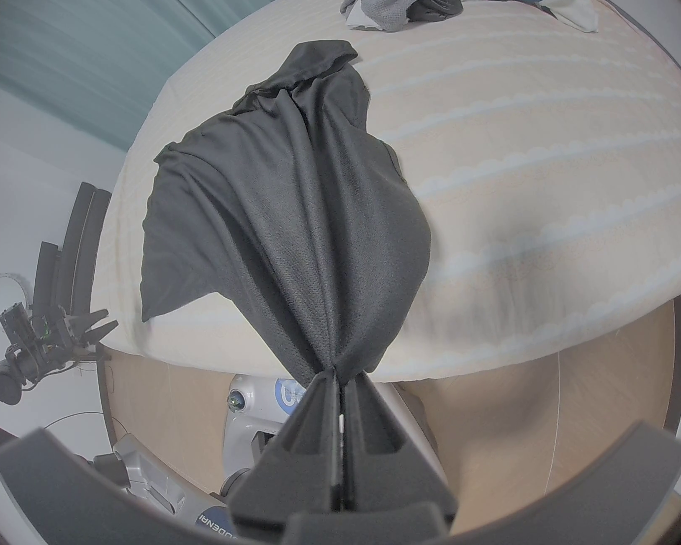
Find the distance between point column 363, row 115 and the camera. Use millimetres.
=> 214
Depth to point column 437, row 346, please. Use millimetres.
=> 166
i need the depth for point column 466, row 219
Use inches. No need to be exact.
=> 7
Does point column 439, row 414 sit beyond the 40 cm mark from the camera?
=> yes
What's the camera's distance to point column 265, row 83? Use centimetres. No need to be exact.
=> 24
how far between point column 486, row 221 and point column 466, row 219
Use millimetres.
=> 18
